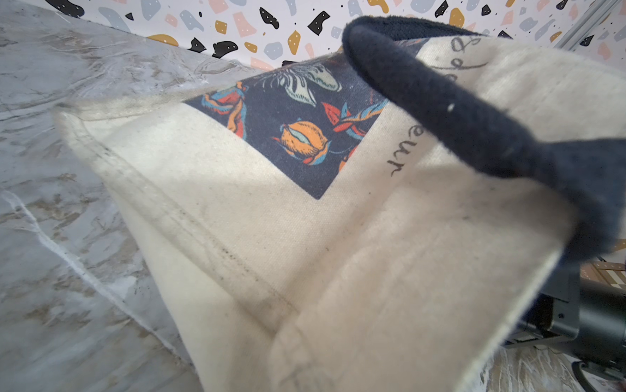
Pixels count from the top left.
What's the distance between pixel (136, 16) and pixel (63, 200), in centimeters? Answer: ~37.7 centimeters
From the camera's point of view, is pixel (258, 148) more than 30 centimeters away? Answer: Nope
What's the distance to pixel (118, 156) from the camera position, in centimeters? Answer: ~11.9 centimeters
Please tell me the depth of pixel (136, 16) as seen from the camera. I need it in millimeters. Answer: ~437 millimeters
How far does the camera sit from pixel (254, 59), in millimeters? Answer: ~522 millimeters
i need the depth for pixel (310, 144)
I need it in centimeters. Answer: ~14.5 centimeters
